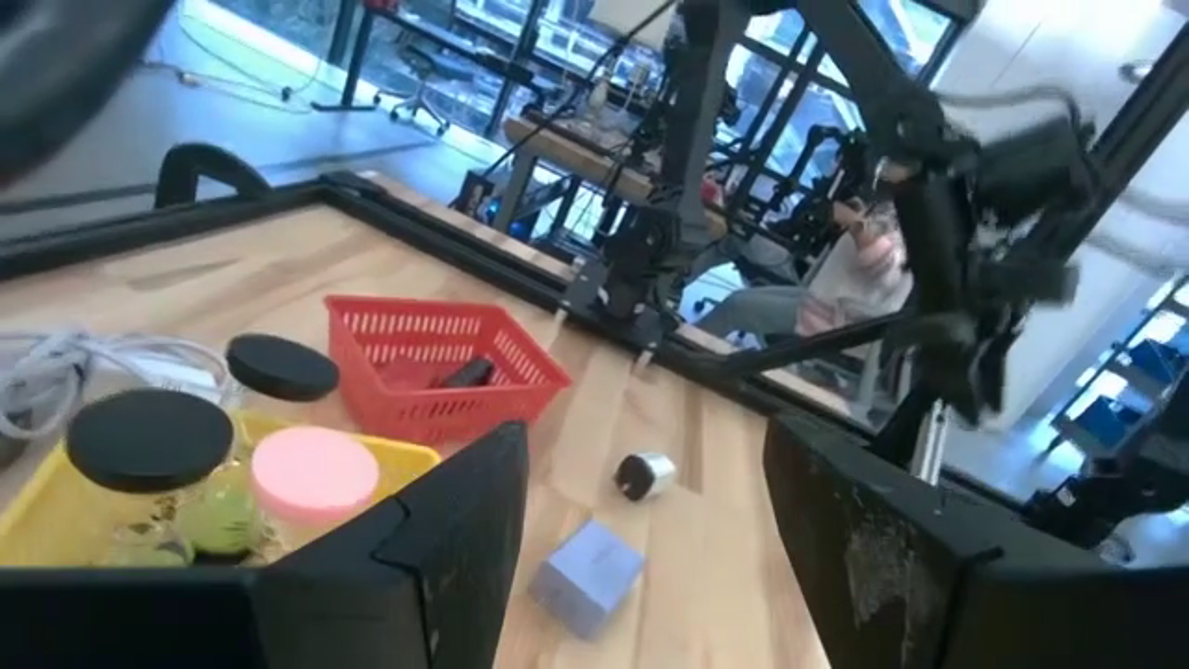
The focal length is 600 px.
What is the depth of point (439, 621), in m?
0.062
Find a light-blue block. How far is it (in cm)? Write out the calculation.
Location: (584, 578)
Edge pixels: (556, 618), (617, 538)
Span in pixels = sqrt((617 - 556)^2 + (618 - 538)^2) = 101 px
Actual span: about 5.9 cm
Distance from the camera = focal length * actual span / span in pixels = 600 * 5.9 / 101 = 35.0 cm
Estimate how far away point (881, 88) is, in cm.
50.5
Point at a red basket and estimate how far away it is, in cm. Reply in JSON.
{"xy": [418, 335], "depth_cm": 46.6}
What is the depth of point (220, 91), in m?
3.621
